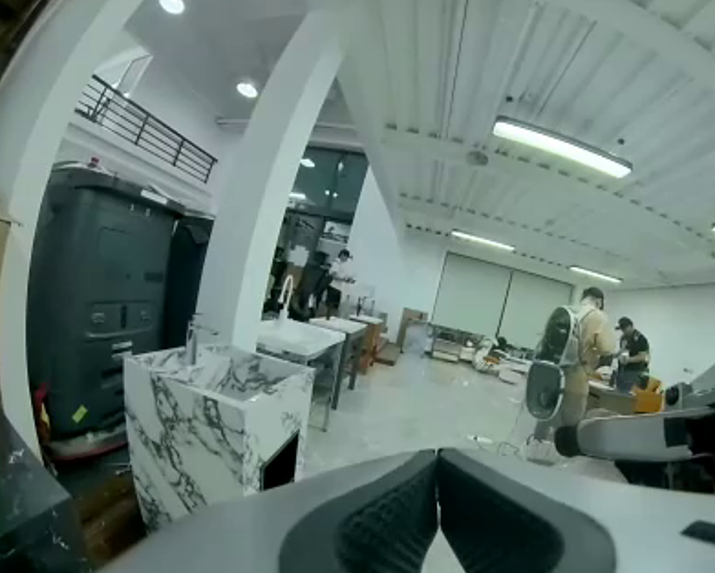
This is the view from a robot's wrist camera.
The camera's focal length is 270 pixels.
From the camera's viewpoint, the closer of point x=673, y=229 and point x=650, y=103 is point x=650, y=103.
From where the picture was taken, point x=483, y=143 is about 2.6 m away.
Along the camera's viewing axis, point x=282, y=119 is 1.3 m out.
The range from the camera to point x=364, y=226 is 5.6 m.
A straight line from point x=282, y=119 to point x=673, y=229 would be 4.3 m long.
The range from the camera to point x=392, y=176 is 3.8 m.
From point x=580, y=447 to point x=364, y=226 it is 5.6 m.
